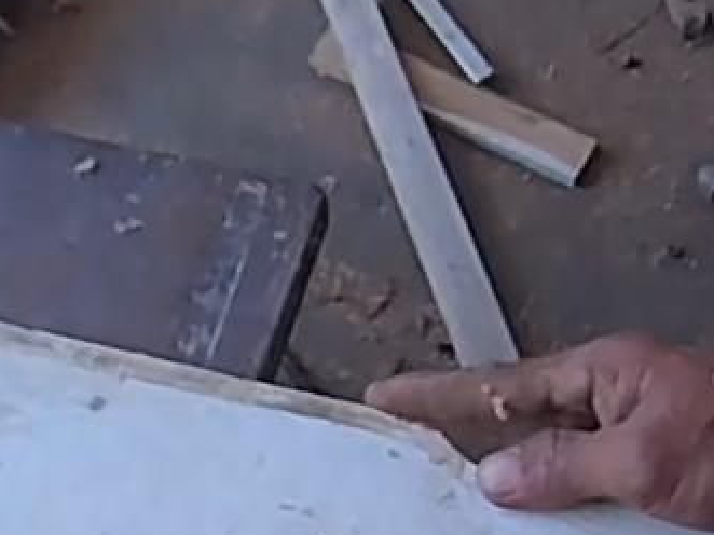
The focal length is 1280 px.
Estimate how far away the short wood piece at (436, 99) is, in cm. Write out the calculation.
Opposite edges: (316, 42), (590, 167)
Real size ~ 18.9 cm
Size in the image = sqrt((590 - 316)**2 + (167 - 42)**2) = 301 px
Depth = focal length * real size / size in the image = 1280 * 18.9 / 301 = 80.4 cm
